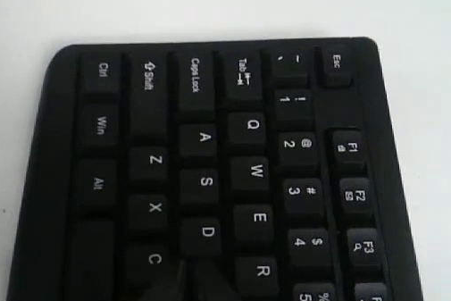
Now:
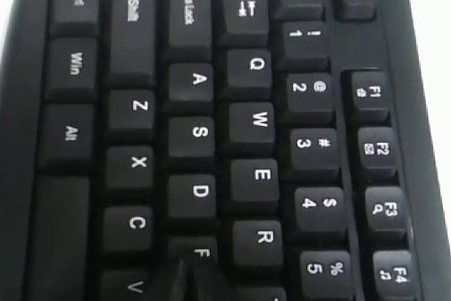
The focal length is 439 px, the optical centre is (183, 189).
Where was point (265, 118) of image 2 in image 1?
[261, 169]
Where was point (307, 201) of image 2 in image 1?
[298, 240]
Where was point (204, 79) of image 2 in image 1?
[209, 137]
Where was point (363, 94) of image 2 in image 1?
[343, 149]
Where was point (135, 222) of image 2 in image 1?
[153, 259]
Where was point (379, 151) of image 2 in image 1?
[357, 197]
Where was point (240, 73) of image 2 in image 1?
[239, 132]
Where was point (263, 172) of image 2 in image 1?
[260, 216]
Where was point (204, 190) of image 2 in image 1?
[211, 231]
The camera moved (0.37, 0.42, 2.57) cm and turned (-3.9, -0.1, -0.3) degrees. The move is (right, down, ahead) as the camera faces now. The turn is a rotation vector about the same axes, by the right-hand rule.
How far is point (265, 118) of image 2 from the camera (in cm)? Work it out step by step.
Match in image 1: (261, 169)
Lens distortion: small
Corrected for the turn = (261, 169) rotated by (3.9, 0.1, 0.3) degrees = (262, 139)
Disparity in y = 139 - 118 = 21 px
Pixels from centre = 139 - 189 = -50 px
Depth = (focal length * move down - pixels from centre * move ahead) / disparity = (439 * 0.42 - (-50) * 2.57) / 21 = (184.38 - (-128.5)) / 21 = 312.88 / 21 = 14.9 cm
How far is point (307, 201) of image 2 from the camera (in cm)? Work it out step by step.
Match in image 1: (298, 240)
Lens distortion: small
Corrected for the turn = (298, 240) rotated by (3.9, 0.1, 0.3) degrees = (298, 211)
Disparity in y = 211 - 201 = 10 px
Pixels from centre = 211 - 189 = 22 px
Depth = (focal length * move down - pixels from centre * move ahead) / disparity = (439 * 0.42 - 22 * 2.57) / 10 = (184.38 - 56.54) / 10 = 127.84 / 10 = 12.8 cm
